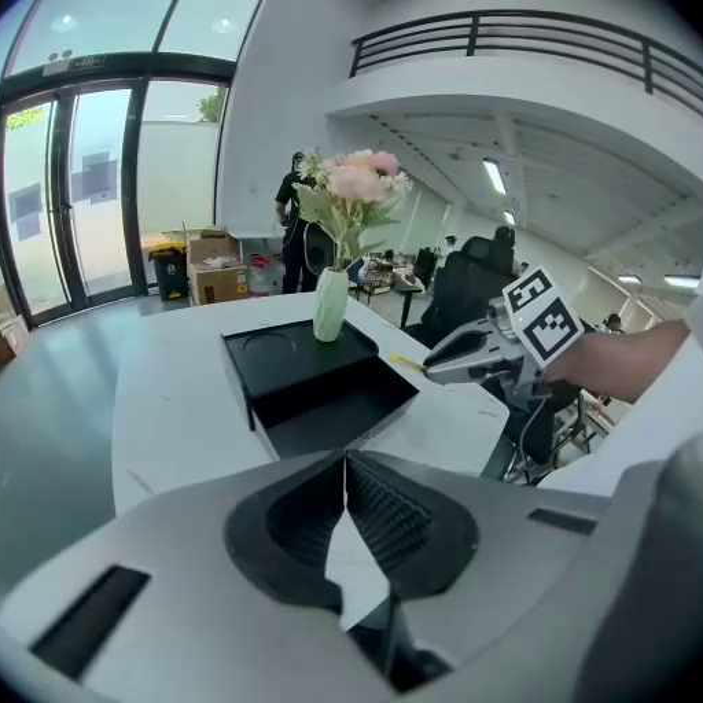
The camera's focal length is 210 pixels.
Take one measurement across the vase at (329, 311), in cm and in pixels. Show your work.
Actual span ≈ 12.6 cm
Endpoints: (327, 341), (334, 270)
Span in the image = sqrt((334 - 327)^2 + (341 - 270)^2) = 71 px
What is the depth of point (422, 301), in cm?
390.6
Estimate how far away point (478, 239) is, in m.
1.107
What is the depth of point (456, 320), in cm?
128.7
